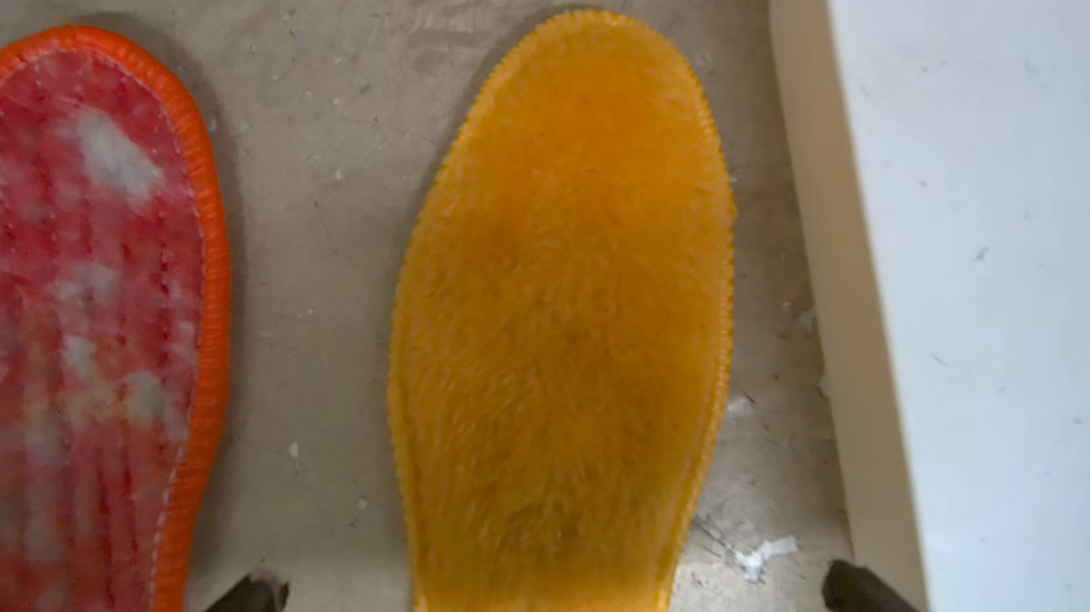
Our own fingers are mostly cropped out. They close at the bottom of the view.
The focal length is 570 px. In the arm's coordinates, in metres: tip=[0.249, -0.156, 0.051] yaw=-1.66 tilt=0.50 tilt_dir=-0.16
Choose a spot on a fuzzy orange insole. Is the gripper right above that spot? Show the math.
Fuzzy orange insole: pixel (563, 321)
Going straight down, the gripper lands at: (559, 522)
Error right in the image ≈ 0.001 m
Error up in the image ≈ 0.043 m
Image right, in the arm's axes = (cos(yaw), sin(yaw)) = (cos(-1.66), sin(-1.66)) = (-0.089, -0.996)
Image up, in the arm's axes = (-sin(yaw), cos(yaw)) = (0.996, -0.089)
Move = error right × image right + error up × image up = 0.001 × (-0.089, -0.996) + 0.043 × (0.996, -0.089) = (0.043, -0.005) m
Target = tip + move = (0.249, -0.156) + (0.043, -0.005) = (0.292, -0.161) m
Distance to move = √(0.043² + (-0.005)²) = 0.043 m
Lined up (within 0.02 m)? 0.043 ≥ 0.02, so no
